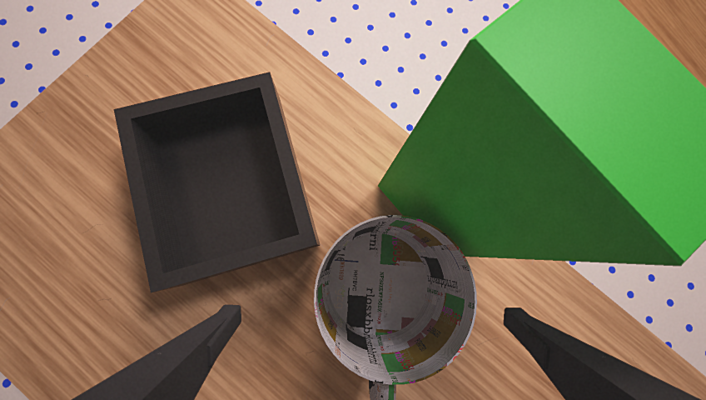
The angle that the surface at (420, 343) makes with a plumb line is 4°.
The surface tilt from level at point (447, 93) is 90°.
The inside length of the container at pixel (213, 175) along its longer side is 10.0 cm.
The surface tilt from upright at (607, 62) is 90°.
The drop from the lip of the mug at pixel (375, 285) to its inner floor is 7.2 cm.
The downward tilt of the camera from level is 81°.
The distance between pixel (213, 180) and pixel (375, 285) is 13.8 cm.
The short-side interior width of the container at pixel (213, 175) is 8.3 cm.
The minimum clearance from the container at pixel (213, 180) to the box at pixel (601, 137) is 5.3 cm.
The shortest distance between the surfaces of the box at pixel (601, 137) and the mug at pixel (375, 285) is 0.5 cm.
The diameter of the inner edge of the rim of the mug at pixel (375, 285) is 8.0 cm.
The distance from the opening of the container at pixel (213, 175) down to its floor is 3.1 cm.
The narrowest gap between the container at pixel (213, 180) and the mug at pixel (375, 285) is 0.9 cm.
